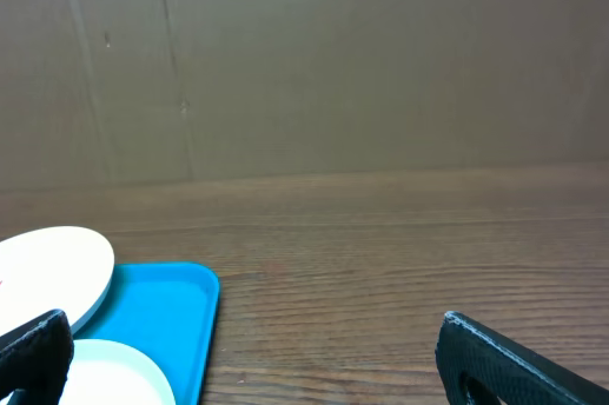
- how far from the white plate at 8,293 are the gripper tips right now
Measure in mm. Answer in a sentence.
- The gap from the gripper tips to the white plate at 8,293 is around 402 millimetres.
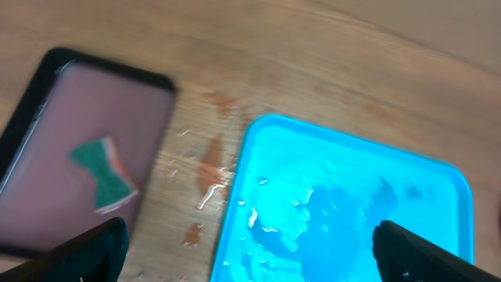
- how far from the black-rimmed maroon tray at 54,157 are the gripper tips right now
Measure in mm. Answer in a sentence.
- The gap from the gripper tips to the black-rimmed maroon tray at 54,157 is around 366 millimetres.
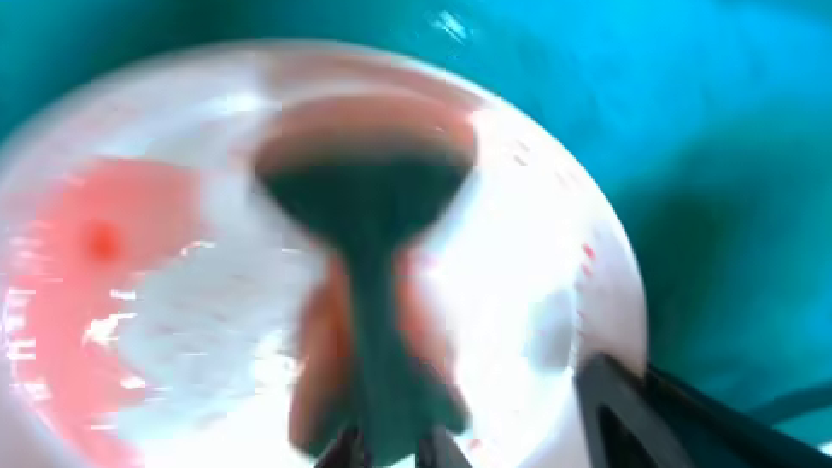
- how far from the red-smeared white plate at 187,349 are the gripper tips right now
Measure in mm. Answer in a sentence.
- The gap from the gripper tips to the red-smeared white plate at 187,349 is around 85 millimetres.
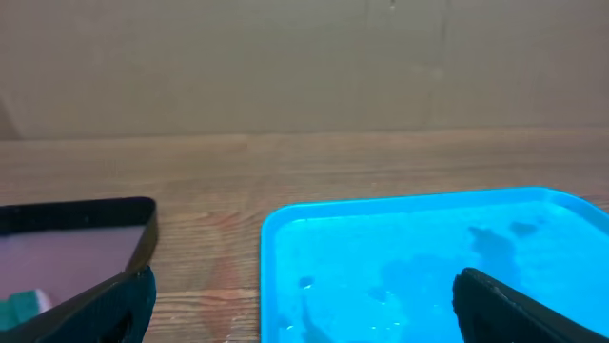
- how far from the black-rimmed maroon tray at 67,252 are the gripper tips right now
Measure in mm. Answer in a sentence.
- The gap from the gripper tips to the black-rimmed maroon tray at 67,252 is around 344 millimetres.
